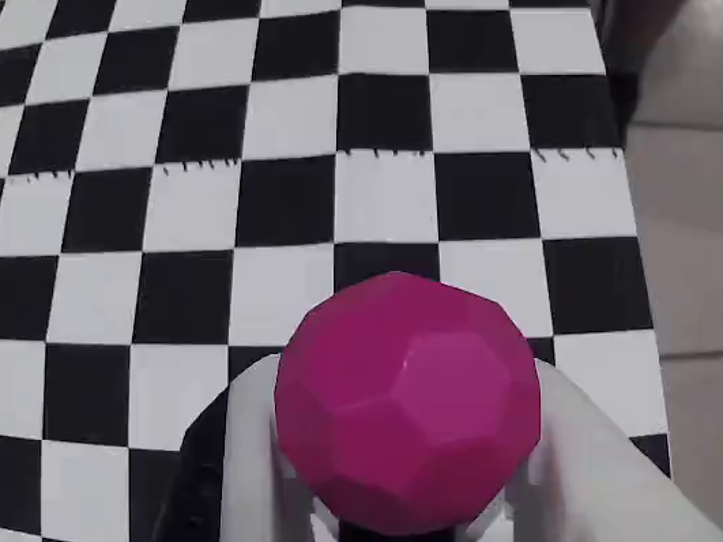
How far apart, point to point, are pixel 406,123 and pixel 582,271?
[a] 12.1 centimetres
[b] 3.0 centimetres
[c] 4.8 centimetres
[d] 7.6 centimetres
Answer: [c] 4.8 centimetres
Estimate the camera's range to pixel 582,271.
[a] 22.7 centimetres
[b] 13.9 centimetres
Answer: [b] 13.9 centimetres
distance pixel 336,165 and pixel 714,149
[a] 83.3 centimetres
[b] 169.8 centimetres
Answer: [a] 83.3 centimetres
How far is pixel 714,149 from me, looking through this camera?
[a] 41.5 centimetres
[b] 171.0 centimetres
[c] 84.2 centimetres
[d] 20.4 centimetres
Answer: [c] 84.2 centimetres
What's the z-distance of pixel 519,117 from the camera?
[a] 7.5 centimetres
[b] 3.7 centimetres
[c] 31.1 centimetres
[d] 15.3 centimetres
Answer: [d] 15.3 centimetres
